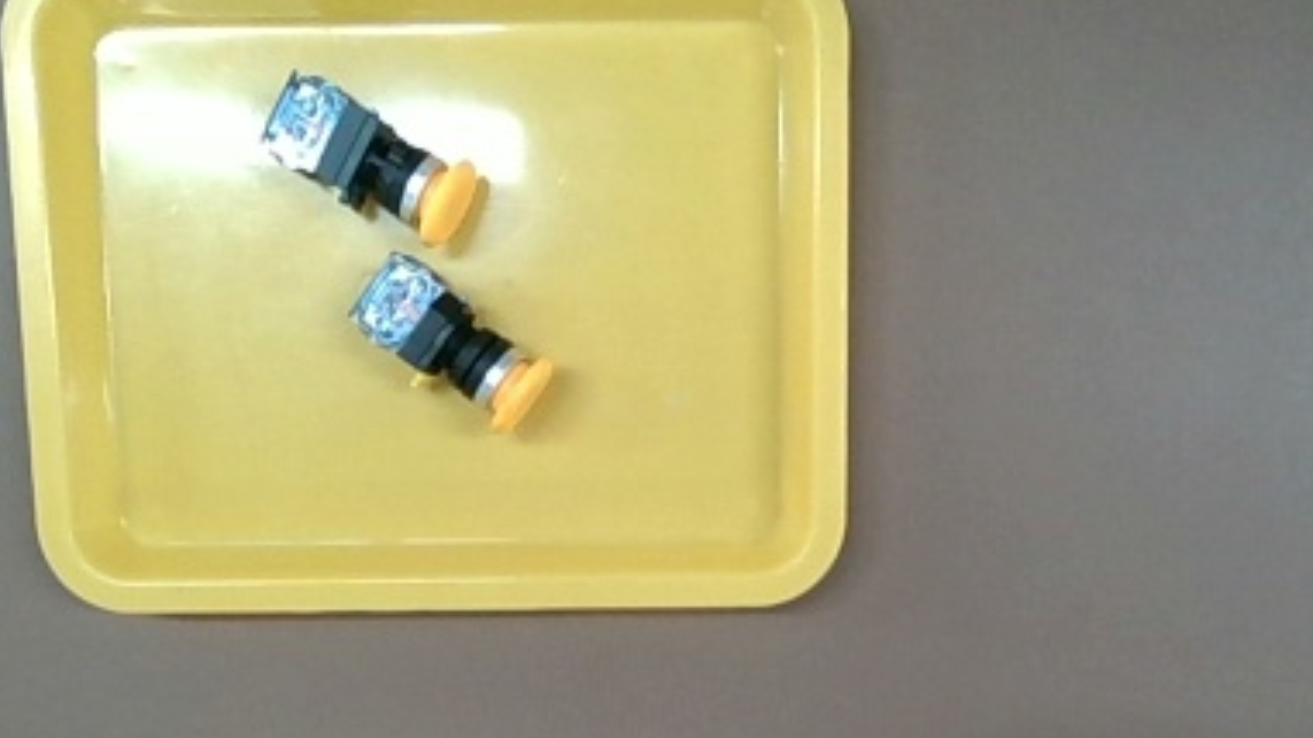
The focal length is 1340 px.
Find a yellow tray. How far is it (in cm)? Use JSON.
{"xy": [642, 91], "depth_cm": 54.8}
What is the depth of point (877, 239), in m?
0.558
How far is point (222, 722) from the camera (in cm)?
58.1
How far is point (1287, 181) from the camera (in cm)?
55.6
